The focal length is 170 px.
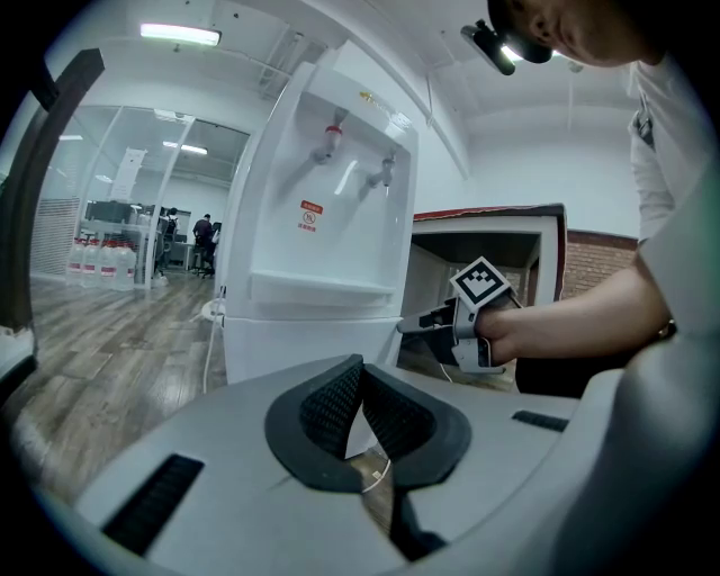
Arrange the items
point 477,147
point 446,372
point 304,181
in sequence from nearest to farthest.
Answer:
1. point 304,181
2. point 446,372
3. point 477,147

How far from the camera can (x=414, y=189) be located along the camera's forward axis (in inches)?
12.68

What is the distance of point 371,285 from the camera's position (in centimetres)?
29.8

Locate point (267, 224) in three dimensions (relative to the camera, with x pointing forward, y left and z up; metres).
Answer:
(0.207, 0.126, 0.079)

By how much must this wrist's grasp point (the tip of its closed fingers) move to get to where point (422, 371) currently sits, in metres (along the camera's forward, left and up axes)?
(0.715, -0.326, -0.428)

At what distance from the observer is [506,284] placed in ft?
0.612

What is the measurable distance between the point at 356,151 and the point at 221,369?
35.37 inches

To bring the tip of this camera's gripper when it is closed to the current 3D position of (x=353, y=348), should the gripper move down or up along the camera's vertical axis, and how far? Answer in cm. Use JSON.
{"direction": "down", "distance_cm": 6.1}

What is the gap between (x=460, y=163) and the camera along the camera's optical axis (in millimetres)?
1761

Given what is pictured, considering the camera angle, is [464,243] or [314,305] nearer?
[314,305]

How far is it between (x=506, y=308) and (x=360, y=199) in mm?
291

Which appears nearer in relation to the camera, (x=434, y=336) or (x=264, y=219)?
(x=264, y=219)

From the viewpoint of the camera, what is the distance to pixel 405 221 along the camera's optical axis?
1.044 feet

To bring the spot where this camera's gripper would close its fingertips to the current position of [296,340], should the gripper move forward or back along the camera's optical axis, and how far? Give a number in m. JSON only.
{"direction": "forward", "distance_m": 0.115}

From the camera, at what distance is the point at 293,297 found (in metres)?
0.213

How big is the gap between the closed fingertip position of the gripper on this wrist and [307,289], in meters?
0.145

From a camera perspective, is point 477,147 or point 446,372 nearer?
point 446,372

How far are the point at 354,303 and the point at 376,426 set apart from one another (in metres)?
0.195

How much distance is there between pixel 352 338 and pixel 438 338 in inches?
5.59

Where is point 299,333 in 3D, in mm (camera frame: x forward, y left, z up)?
(226, 85, -72)

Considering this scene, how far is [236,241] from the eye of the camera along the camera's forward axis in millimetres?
169

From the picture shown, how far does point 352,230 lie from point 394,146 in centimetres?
19.8

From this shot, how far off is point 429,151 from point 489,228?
1296 mm

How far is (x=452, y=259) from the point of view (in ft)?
4.559

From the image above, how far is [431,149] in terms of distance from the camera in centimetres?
128.3

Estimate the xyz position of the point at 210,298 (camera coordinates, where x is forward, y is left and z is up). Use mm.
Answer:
(1502, 1629, -176)

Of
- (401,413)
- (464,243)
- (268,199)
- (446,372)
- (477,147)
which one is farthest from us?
(477,147)
